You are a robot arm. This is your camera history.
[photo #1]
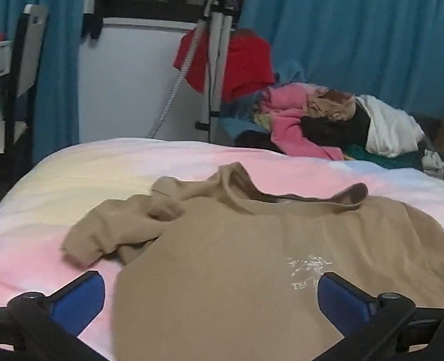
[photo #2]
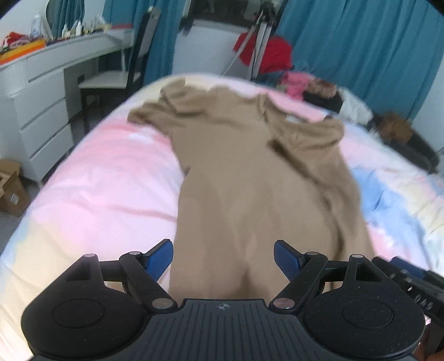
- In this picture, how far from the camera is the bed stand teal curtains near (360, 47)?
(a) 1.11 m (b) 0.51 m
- a
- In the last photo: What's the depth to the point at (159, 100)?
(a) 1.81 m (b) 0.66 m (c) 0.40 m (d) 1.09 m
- c
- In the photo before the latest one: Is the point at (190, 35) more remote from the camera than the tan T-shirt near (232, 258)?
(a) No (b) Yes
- b
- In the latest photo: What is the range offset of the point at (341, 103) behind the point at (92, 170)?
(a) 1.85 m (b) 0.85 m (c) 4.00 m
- b
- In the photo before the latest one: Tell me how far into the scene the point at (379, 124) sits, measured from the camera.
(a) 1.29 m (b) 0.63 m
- a
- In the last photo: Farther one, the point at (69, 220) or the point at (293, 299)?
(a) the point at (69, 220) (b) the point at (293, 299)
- a
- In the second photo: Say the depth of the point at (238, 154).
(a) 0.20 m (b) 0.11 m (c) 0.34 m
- c
